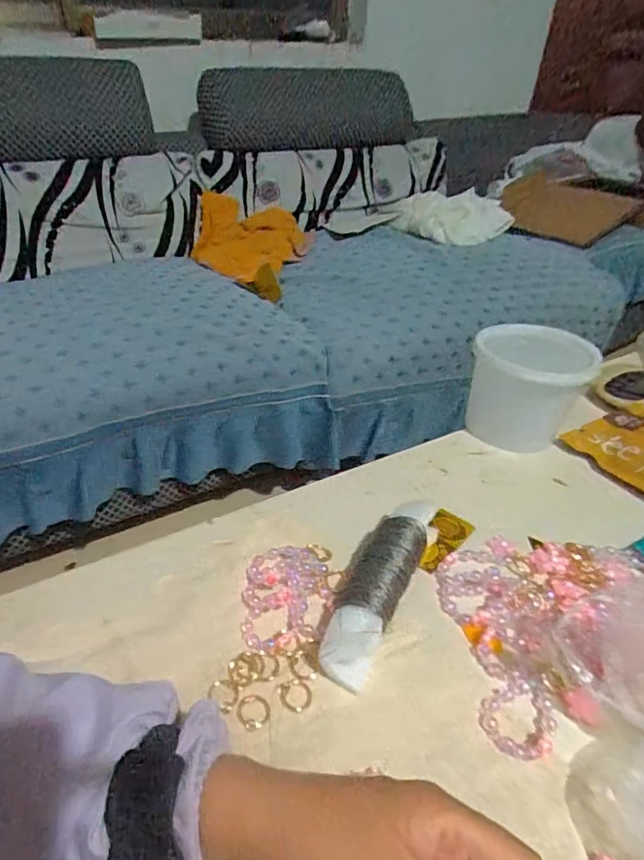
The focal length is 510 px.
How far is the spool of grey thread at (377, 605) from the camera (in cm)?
42.7
